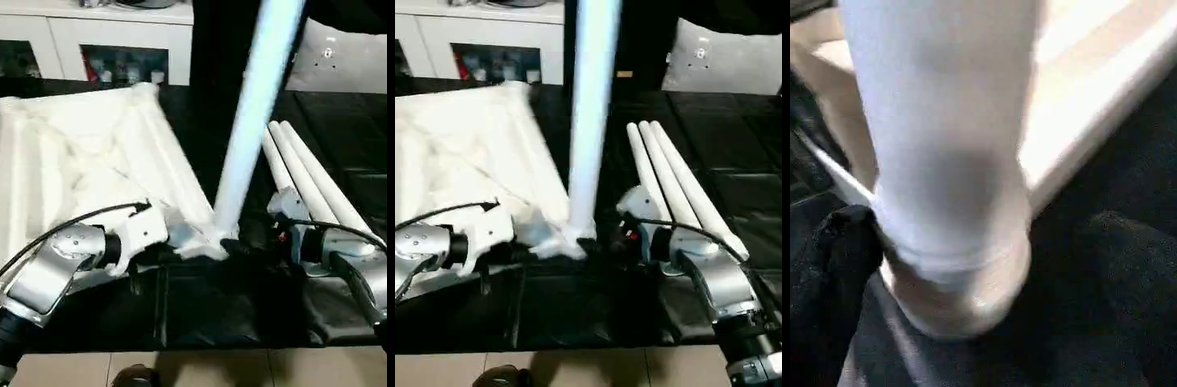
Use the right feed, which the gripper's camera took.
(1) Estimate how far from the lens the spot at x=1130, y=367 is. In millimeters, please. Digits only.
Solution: 122
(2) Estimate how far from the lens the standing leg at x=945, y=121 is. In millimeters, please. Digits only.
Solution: 63
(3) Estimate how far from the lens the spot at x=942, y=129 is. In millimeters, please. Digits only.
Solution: 64
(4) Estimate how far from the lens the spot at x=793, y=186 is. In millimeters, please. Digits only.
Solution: 171
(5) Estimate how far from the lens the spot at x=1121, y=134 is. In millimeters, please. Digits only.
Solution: 219
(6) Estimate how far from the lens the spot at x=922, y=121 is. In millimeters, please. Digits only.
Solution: 62
